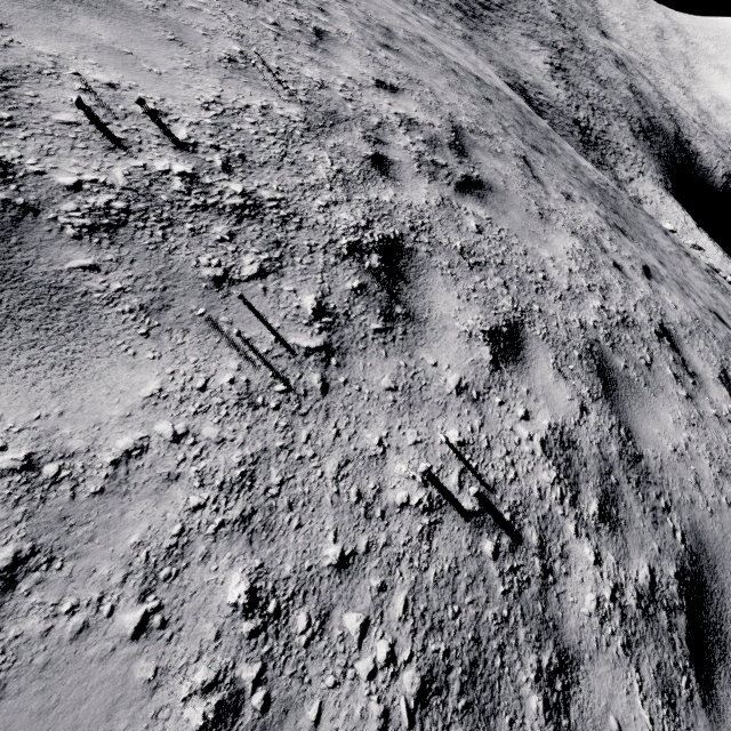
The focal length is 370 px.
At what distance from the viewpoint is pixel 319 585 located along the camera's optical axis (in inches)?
50.7

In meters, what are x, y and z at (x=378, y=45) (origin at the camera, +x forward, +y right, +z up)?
(6.02, 0.22, 5.27)

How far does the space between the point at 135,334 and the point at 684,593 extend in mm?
3243

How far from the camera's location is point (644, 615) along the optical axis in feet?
6.33

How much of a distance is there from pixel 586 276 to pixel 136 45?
4.69 meters

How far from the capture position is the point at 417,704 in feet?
4.06

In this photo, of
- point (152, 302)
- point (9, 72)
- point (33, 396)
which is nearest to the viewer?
point (33, 396)

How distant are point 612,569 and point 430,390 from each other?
4.55 ft

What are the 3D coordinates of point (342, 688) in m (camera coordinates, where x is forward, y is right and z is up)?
(1.17, -0.07, -1.03)

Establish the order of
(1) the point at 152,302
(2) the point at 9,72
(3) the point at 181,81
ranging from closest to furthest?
1. (1) the point at 152,302
2. (2) the point at 9,72
3. (3) the point at 181,81

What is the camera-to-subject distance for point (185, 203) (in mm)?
1908

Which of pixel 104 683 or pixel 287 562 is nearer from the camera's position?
pixel 104 683

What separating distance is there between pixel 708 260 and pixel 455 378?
2558 cm

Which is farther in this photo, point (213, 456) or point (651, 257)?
point (651, 257)

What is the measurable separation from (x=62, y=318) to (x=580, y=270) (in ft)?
16.0

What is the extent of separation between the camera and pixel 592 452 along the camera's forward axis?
2479 millimetres

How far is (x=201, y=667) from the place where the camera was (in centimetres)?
104

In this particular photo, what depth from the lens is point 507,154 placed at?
621 cm

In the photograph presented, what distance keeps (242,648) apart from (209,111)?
9.76ft

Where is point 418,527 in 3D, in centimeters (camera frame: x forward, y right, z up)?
(159, 23, -70)

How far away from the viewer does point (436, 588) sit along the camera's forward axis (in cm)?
148

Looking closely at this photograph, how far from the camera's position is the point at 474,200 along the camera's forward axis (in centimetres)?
396

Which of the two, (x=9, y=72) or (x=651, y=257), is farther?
(x=651, y=257)
